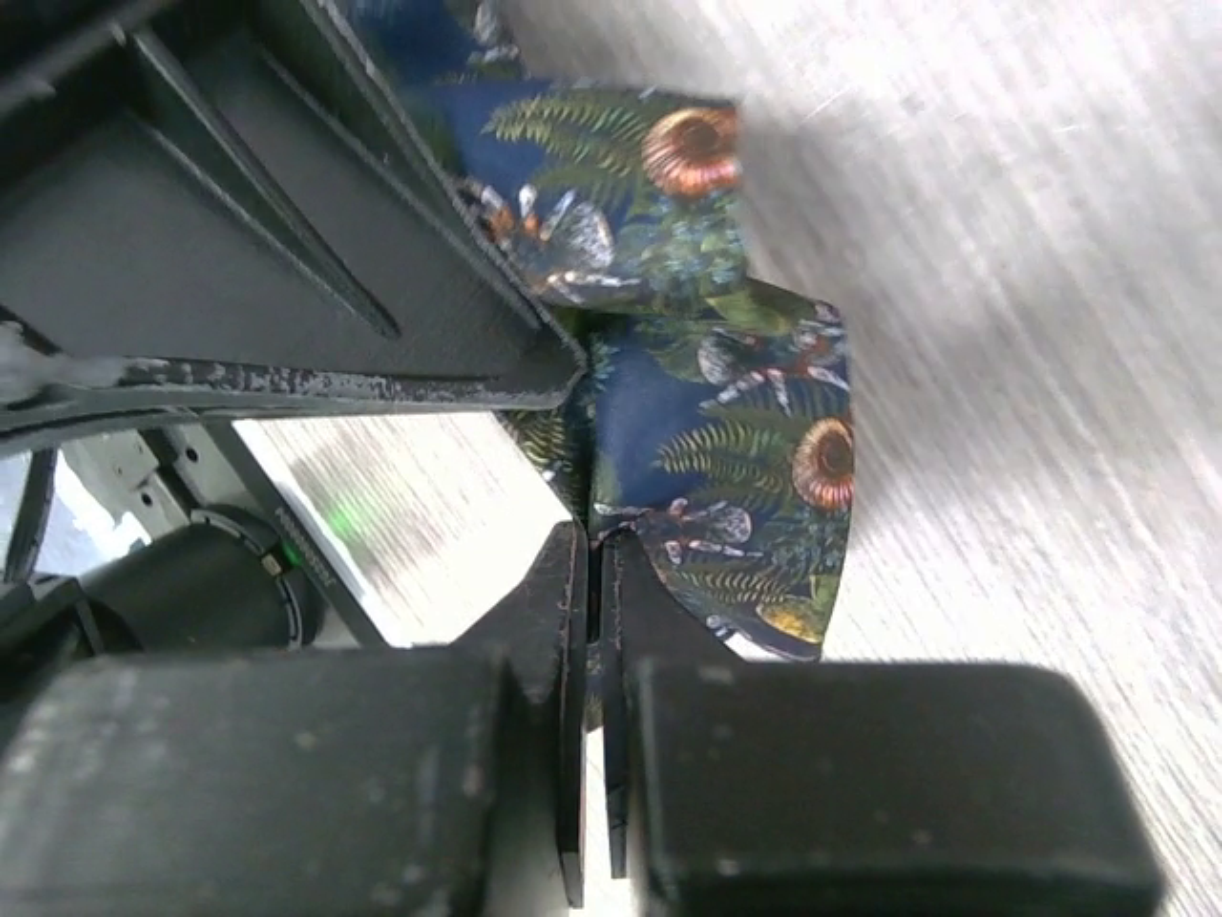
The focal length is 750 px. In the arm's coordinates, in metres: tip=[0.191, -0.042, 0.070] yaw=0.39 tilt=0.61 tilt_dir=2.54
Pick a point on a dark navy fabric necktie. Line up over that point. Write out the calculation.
Dark navy fabric necktie: at (701, 438)
Where the gripper would land: (687, 446)
Gap right in the picture ≈ 0.019 m
Gap up in the picture ≈ 0.025 m
Picture right, in the arm's axes = (cos(yaw), sin(yaw)) = (cos(0.39), sin(0.39)) = (0.925, 0.380)
Picture up, in the arm's axes = (-sin(yaw), cos(yaw)) = (-0.380, 0.925)
Move = gap right × picture right + gap up × picture up = 0.019 × (0.925, 0.380) + 0.025 × (-0.380, 0.925) = (0.008, 0.030) m
New position = tip + move = (0.191, -0.042) + (0.008, 0.030) = (0.199, -0.012) m
Distance to move = √(0.008² + 0.030²) = 0.031 m
Already lined up (within 0.02 m)? 0.031 ≥ 0.02, so no
